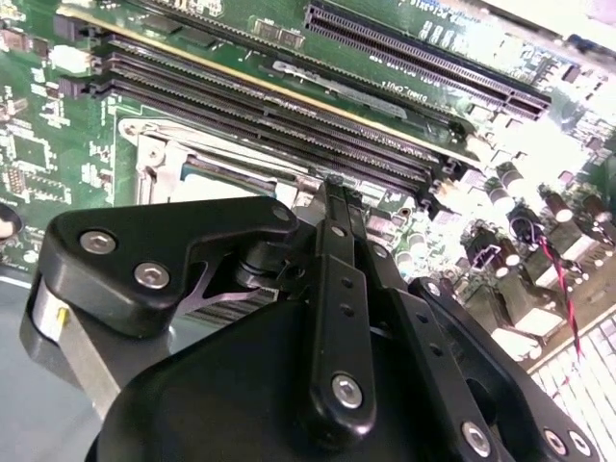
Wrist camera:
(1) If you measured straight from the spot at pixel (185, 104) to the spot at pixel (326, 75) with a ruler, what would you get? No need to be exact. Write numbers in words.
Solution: Six centimetres.
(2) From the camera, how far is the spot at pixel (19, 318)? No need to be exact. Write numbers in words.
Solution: Twenty-one centimetres.
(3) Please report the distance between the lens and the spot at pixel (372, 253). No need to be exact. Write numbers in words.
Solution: Twelve centimetres.
